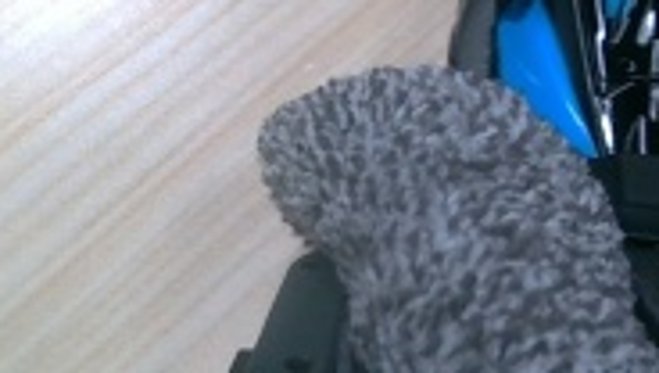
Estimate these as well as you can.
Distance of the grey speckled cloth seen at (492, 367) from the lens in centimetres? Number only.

6.6

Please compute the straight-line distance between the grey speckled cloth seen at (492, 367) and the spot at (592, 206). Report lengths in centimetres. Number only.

2.4

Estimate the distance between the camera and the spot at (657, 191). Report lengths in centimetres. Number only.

9.3

